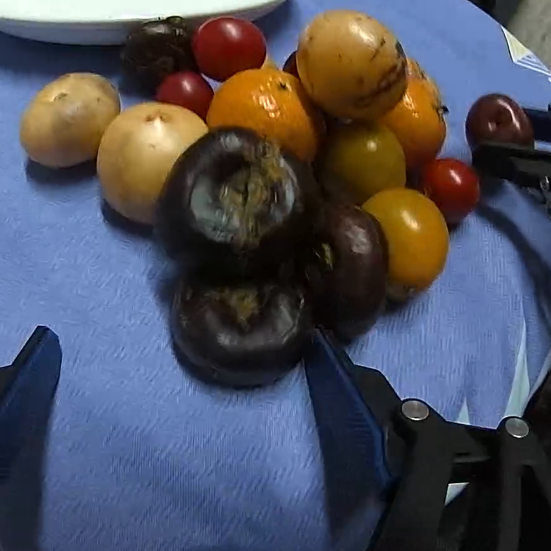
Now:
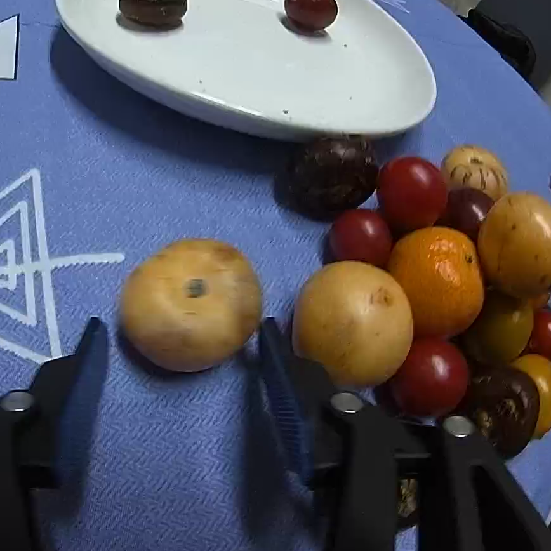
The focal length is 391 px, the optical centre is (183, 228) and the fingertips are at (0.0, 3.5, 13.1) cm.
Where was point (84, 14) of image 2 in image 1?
out of view
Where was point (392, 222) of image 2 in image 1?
[210, 76]
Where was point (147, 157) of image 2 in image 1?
[20, 80]
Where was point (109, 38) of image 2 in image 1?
out of view
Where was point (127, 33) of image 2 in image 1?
out of view
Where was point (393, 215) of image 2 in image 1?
[209, 69]
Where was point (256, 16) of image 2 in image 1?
out of view
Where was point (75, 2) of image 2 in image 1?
out of view
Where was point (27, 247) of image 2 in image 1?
out of view
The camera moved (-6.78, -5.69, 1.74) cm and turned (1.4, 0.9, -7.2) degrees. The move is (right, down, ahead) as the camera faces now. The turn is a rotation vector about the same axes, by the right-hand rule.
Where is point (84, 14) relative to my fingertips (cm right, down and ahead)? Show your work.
In image 1: out of view, so can't triangulate
Depth ≈ 20.8 cm
Right of the camera ≈ -6.1 cm
Down from the camera ≈ -13.1 cm
Offset = (right, down, depth) - fingertips = (-6.1, -13.1, 20.8) - (0.0, 3.5, 13.1) = (-6.1, -16.6, 7.7) cm
Between the fingers? no
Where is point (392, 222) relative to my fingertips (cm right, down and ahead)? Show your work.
In image 1: (210, 76)
Lens distortion: too large to triangulate
Depth ≈ 14.5 cm
Right of the camera ≈ 8.6 cm
Down from the camera ≈ -0.2 cm
Offset = (right, down, depth) - fingertips = (8.6, -0.2, 14.5) - (0.0, 3.5, 13.1) = (8.6, -3.7, 1.4) cm
Between the fingers? no
